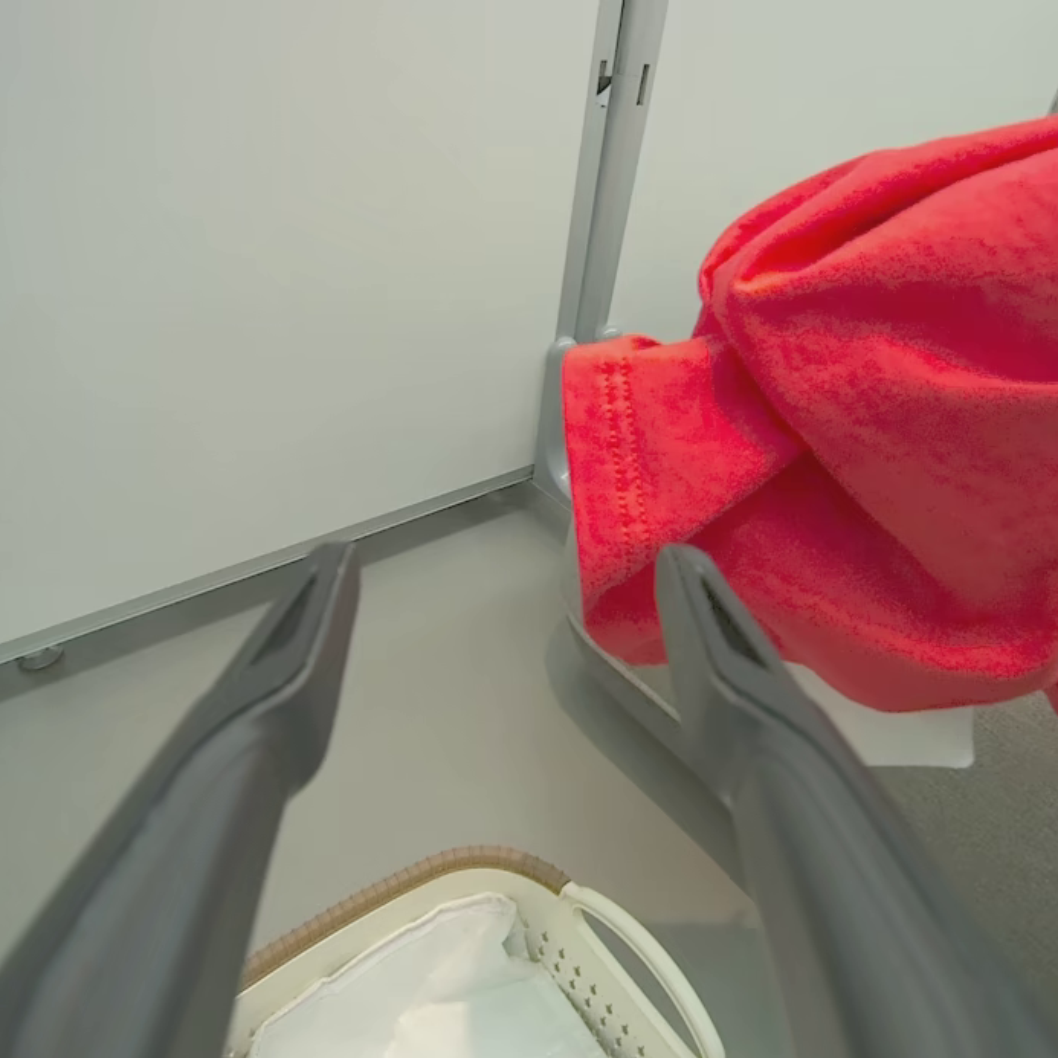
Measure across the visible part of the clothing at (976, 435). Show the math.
Actual size ≈ 13.3 cm
Edges: (959, 706), (997, 128)
Size in pixels = √((997 − 959)² + (706 − 128)²) = 579 px
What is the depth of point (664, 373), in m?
0.186
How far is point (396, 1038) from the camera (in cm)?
42.5
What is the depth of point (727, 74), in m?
0.769
